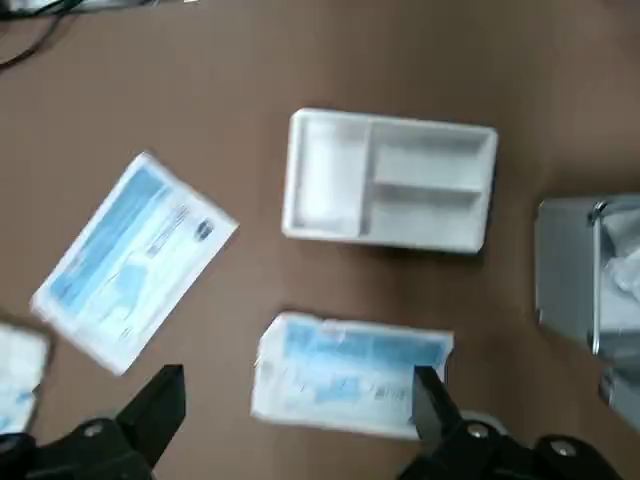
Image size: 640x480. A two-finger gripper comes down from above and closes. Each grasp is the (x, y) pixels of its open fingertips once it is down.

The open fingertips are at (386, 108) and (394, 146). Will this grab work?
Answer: Yes

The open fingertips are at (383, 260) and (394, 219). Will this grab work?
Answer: Yes

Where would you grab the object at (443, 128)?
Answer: [[391, 142], [394, 113]]

